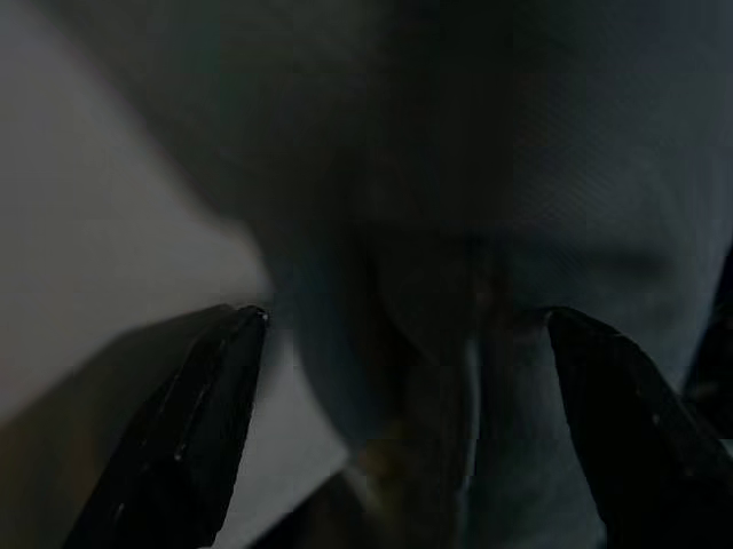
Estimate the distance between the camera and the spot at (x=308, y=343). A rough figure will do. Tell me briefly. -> The camera is 14 cm from the spot at (x=308, y=343).
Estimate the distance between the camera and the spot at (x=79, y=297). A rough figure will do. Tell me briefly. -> That's 9 cm.
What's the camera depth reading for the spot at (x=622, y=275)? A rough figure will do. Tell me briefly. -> That's 10 cm.
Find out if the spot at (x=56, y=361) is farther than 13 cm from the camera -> nope
